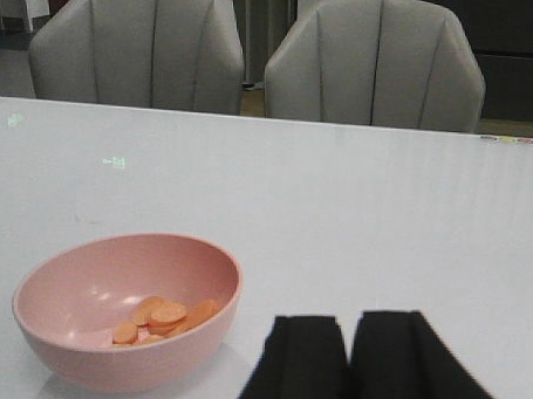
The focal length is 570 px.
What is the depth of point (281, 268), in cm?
49.9
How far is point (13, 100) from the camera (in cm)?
91.4
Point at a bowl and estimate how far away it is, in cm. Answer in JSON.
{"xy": [87, 289], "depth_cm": 37.5}
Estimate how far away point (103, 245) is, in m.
0.387
